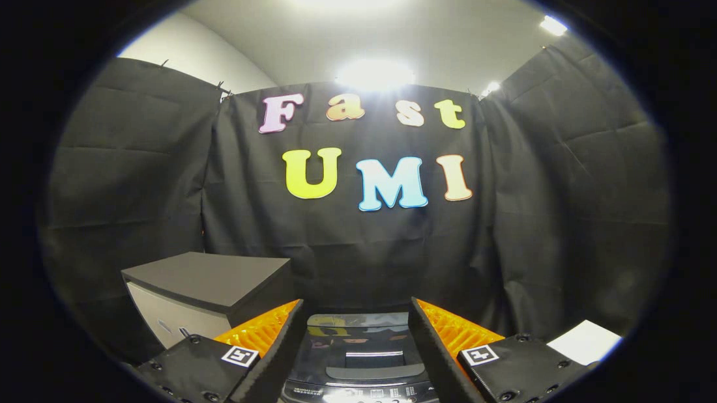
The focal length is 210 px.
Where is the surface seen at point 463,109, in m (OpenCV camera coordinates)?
(0.709, -0.746, 1.206)

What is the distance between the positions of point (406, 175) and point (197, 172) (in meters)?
1.128

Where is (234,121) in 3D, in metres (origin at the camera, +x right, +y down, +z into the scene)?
(-0.748, -0.578, 1.053)

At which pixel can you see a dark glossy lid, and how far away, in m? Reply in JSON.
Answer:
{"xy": [359, 347], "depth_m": 0.404}

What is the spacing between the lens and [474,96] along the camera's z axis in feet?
3.992

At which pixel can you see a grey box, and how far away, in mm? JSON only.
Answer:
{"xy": [212, 288], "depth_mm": 287}

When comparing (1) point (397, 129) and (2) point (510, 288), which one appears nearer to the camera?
(2) point (510, 288)

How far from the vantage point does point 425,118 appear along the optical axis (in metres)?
1.188

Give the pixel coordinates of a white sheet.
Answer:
[584,342]

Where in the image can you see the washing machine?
(359,373)

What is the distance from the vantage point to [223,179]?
0.986 m

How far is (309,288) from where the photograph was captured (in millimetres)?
1033

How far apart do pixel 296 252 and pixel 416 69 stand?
256.0cm

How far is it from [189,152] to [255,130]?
420mm

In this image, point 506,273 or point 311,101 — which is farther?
point 311,101

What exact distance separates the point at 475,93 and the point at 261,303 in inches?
77.93

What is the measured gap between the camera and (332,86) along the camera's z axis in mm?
1209

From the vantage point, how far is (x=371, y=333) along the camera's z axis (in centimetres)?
45.8

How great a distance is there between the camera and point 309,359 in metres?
0.352

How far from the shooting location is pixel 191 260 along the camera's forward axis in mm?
438

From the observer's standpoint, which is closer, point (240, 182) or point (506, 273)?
point (506, 273)
